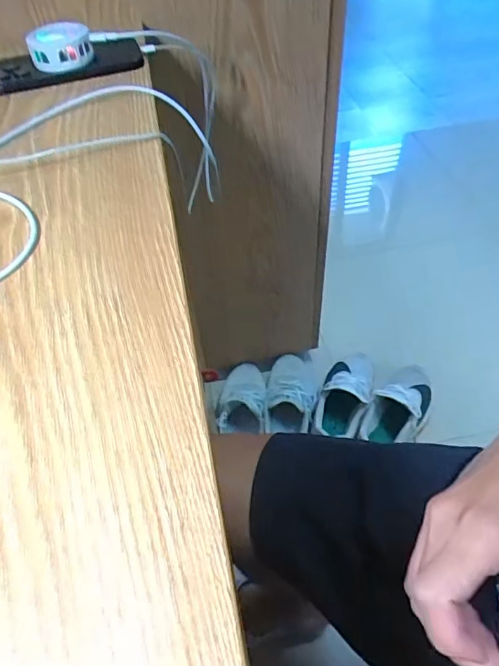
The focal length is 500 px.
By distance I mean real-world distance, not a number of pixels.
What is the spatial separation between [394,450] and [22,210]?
1.160 ft

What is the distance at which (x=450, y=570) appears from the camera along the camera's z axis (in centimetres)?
22.9

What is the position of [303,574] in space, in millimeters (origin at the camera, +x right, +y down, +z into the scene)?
(47, 212, 436)

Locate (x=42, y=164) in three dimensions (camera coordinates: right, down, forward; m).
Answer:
(-0.159, -0.129, 0.380)

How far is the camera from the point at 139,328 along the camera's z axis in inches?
10.46

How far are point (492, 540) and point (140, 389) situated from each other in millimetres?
180

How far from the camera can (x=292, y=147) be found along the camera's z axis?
2.570ft

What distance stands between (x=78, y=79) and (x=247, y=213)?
393 mm

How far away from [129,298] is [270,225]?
636mm

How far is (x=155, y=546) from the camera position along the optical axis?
0.634ft

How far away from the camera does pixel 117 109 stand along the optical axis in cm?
43.5

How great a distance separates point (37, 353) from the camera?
259mm

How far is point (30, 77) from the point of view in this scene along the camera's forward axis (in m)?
0.481

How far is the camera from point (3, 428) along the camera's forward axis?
0.760 feet

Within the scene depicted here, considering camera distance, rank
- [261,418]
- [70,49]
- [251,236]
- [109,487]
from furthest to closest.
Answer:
[261,418] > [251,236] > [70,49] > [109,487]

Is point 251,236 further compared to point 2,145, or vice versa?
point 251,236

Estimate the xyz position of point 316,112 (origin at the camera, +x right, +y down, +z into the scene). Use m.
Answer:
(0.101, -0.334, 0.750)

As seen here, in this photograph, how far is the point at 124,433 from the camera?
22.5cm

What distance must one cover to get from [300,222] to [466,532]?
0.743m

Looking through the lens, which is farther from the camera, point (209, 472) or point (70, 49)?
point (70, 49)

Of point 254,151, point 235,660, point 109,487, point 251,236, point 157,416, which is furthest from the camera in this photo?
point 251,236

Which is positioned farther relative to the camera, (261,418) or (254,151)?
(261,418)
